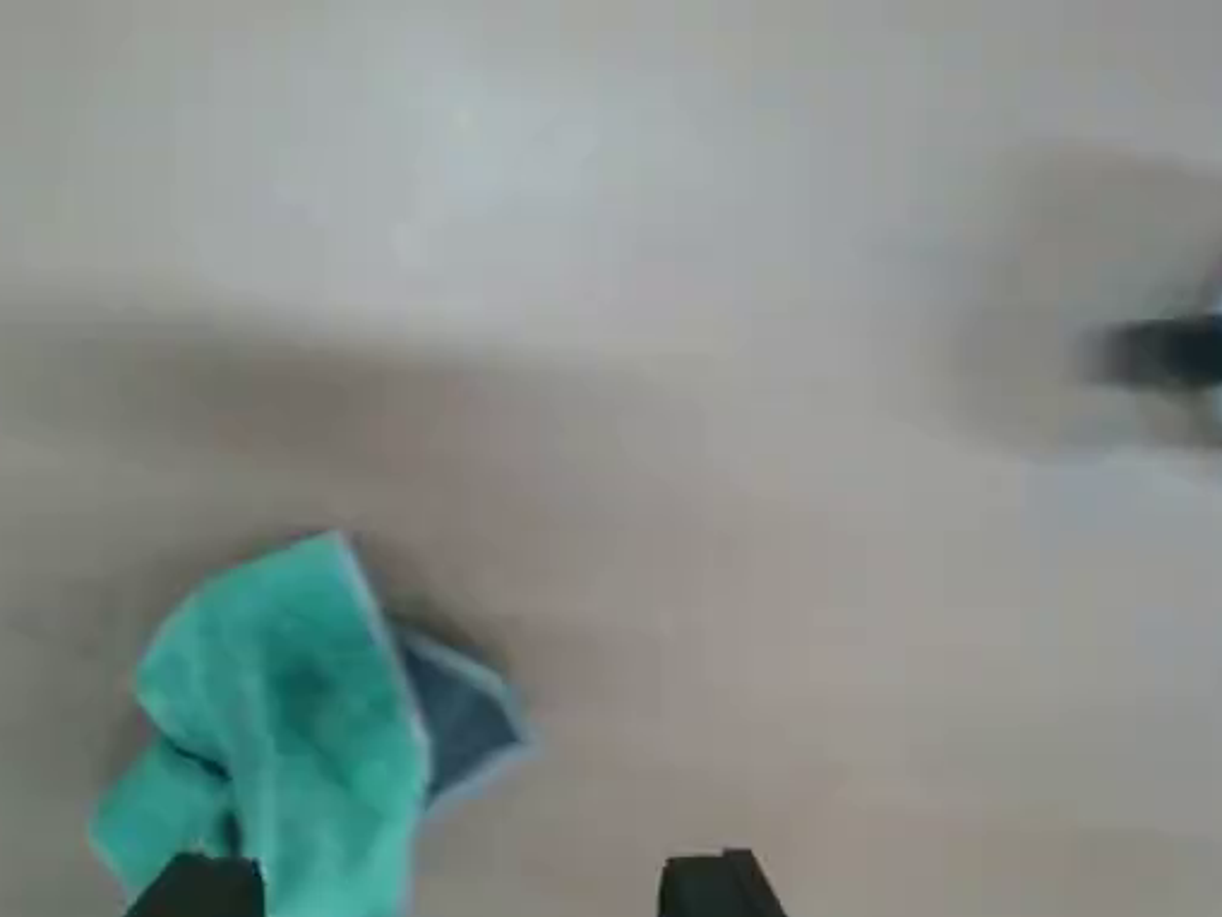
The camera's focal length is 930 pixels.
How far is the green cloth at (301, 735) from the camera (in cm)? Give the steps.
Real span: about 9.2 cm
Opposite edges: (136, 685), (427, 774)
Apparent span = sqrt((427 - 136)^2 + (774 - 685)^2) = 304 px
Distance = focal length * real span / apparent span = 930 * 9.2 / 304 = 28.1 cm
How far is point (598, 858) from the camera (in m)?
0.348
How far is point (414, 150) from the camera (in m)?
0.262
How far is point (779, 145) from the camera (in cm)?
27.4
